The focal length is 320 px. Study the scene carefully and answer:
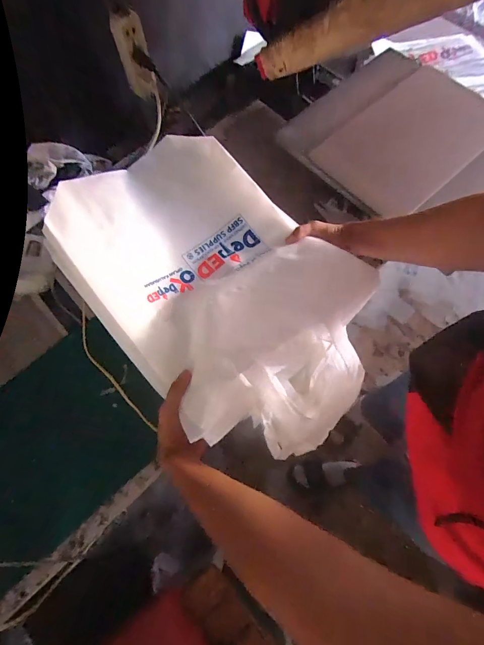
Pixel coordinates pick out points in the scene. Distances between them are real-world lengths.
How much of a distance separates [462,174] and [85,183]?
2.464 feet

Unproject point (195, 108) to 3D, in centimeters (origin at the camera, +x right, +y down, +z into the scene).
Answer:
(-12.2, -55.9, 84.6)

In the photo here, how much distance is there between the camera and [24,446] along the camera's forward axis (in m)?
0.560

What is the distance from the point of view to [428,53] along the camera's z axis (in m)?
0.846

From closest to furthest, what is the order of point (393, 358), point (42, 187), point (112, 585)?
1. point (42, 187)
2. point (112, 585)
3. point (393, 358)

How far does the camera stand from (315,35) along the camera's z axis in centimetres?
45.1

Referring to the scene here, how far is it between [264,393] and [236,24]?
2.954 feet

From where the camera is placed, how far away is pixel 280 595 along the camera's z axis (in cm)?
25.5

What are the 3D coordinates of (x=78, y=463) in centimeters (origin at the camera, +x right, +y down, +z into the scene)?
(-28.2, 24.4, 56.1)

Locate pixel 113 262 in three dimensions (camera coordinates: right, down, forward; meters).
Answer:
(-0.205, -0.096, 0.516)

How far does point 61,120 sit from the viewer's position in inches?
31.52

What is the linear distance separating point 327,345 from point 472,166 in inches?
22.36

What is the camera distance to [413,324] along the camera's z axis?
153.8 centimetres

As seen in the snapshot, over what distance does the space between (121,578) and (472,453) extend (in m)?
1.115

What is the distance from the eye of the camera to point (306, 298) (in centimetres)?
47.3

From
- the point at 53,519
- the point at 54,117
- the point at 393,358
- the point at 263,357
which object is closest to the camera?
the point at 263,357

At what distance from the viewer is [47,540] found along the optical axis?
1.667ft

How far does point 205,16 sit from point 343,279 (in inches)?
30.16

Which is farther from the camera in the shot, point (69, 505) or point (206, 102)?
point (206, 102)

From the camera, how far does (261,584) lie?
26.7cm

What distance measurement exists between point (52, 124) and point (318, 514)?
56.66 inches

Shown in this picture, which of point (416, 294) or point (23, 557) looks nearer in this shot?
point (23, 557)
